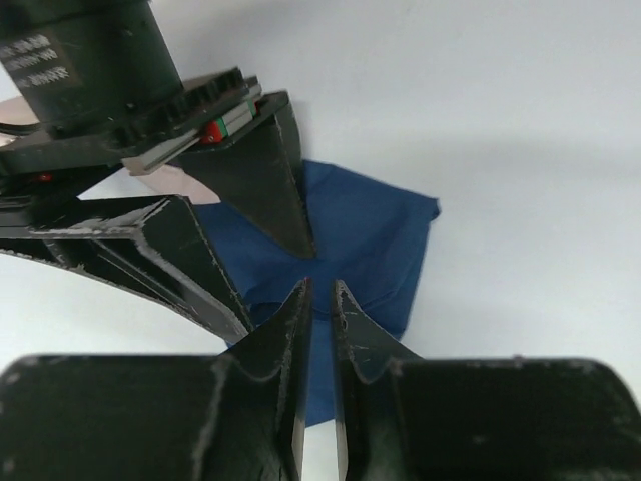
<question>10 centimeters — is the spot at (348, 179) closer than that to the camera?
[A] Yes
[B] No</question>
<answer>B</answer>
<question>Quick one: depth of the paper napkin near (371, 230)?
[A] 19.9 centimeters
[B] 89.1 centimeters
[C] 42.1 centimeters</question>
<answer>A</answer>
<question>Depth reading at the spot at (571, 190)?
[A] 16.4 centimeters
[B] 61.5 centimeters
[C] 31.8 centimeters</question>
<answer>A</answer>
